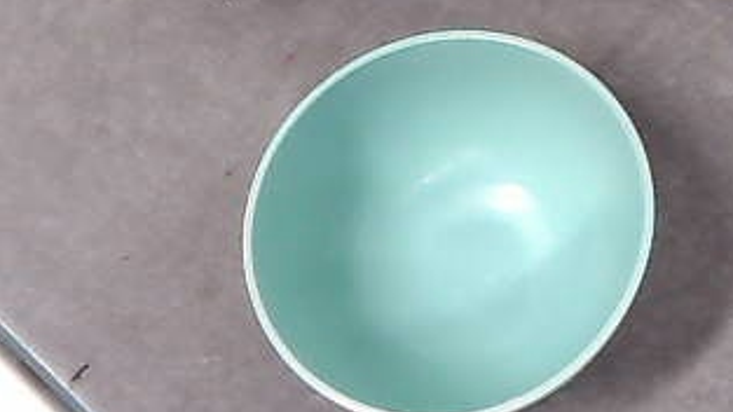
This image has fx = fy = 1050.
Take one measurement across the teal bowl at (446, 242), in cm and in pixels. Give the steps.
Real size ~ 12.3 cm
Opposite edges: (244, 228), (652, 228)
Apparent size = 652 - 244 = 408 px
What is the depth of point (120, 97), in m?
0.41
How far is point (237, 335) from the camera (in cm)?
37.5
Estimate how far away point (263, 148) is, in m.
0.39
